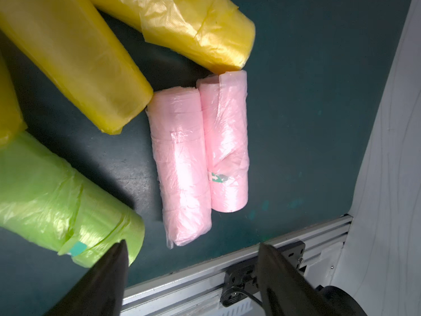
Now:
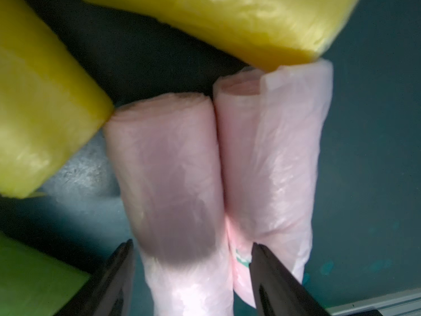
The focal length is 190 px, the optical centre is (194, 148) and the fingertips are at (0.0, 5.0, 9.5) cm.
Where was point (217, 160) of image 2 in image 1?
[202, 117]
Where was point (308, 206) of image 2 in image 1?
[244, 139]
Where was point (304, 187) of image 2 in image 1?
[241, 127]
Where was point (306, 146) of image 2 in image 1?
[239, 106]
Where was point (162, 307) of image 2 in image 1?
[177, 203]
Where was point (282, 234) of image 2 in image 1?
[233, 154]
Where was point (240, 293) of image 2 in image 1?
[215, 202]
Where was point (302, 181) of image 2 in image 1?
[240, 124]
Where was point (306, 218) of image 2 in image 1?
[244, 146]
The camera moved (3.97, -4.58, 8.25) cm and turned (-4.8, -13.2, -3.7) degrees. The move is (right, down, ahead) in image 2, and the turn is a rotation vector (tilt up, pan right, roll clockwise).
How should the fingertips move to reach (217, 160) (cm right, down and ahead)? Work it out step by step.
Match in image 1: (202, 117)
Lens distortion: small, but non-square pixels can throw off triangulation
Estimated depth ≈ 8.7 cm
Right of the camera = (x - centre x) · depth / focal length = (217 - 194) · 8.7 / 190 = 1.1 cm
Down from the camera = (y - centre y) · depth / focal length = (160 - 148) · 8.7 / 190 = 0.5 cm
From the fingertips = (right, down, depth) - fingertips = (1.1, 0.5, 8.7) - (0.0, 5.0, 9.5) = (1.1, -4.5, -0.8) cm
Between the fingers? no
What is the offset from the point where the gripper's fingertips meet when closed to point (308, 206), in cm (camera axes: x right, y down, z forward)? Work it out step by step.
Match in image 1: (244, 139)
Lens distortion: small
Without the rotation = (244, 139) rotated by (4.8, 13.2, 3.7) degrees = (296, 126)
Parallax in y = 126 - 206 = -80 px
Pixels from centre = 126 - 148 = -22 px
Depth = (focal length · move down - pixels from centre · move ahead) / parallax = (190 · (-4.58) - (-22) · 8.25) / (-80) = (-870.2 - (-181.5)) / (-80) = -688.7 / (-80) = 8.6 cm
Right of the camera = (x - centre x) · depth / focal length = (308 - 194) · 8.6 / 190 = 5.2 cm
Down from the camera = (y - centre y) · depth / focal length = (206 - 148) · 8.6 / 190 = 2.6 cm
From the fingertips = (right, down, depth) - fingertips = (5.2, 2.6, 8.6) - (0.0, 5.0, 9.5) = (5.2, -2.4, -0.9) cm
Between the fingers? no
